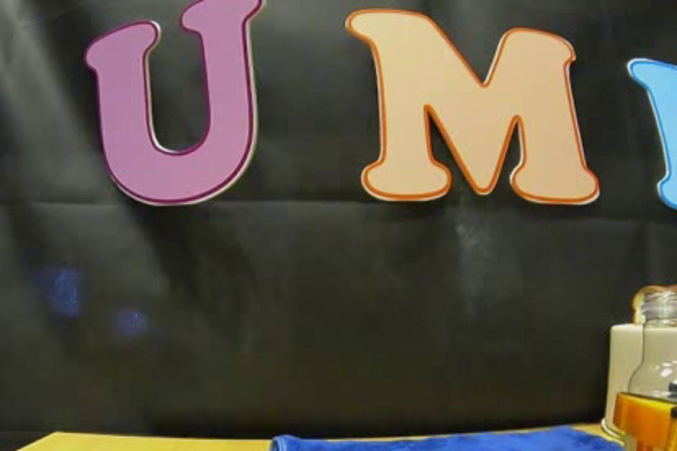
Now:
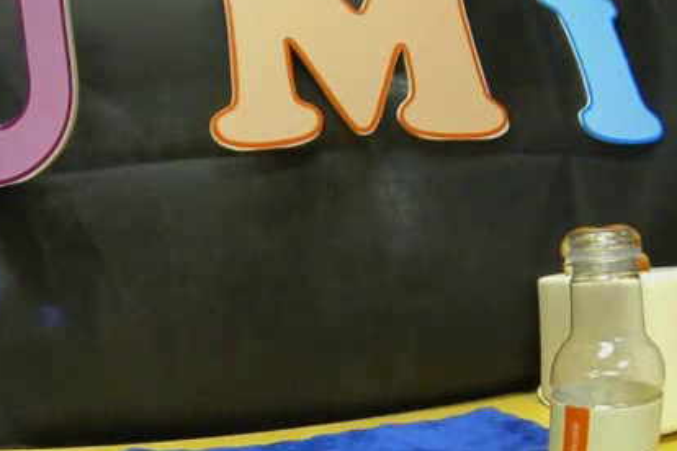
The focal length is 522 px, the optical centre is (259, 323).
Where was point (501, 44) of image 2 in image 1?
[597, 118]
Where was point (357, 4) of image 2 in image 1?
[483, 76]
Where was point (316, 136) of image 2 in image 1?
[445, 193]
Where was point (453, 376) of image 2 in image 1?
[531, 403]
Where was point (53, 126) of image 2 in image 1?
[228, 162]
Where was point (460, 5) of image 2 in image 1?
[566, 82]
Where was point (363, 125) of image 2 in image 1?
[483, 186]
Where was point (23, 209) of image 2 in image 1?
[184, 227]
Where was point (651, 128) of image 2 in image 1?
out of view
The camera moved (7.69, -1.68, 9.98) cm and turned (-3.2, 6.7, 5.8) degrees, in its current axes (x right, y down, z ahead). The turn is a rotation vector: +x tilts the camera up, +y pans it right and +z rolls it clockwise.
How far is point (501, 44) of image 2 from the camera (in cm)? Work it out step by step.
In image 1: (597, 118)
Lens distortion: too large to triangulate
Depth by eye ≈ 51.1 cm
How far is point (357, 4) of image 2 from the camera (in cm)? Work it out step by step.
In image 1: (483, 76)
Lens distortion: too large to triangulate
Depth by eye ≈ 49.3 cm
